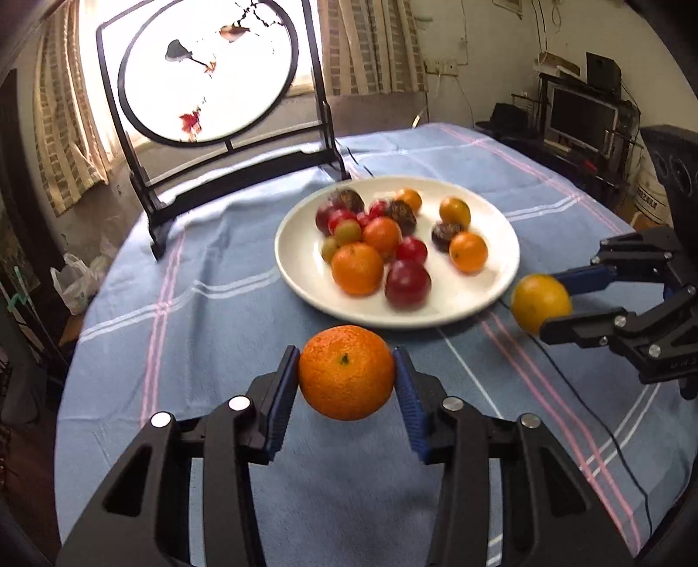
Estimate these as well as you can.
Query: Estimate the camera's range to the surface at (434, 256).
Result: 10.6 in
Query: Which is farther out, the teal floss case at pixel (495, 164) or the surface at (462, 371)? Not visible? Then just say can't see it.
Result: can't see it
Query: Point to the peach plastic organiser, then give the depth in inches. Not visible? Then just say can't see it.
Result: can't see it
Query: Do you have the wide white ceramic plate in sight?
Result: Yes
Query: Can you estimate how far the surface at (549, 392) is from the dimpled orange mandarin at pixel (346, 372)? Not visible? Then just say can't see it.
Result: 6.8 in
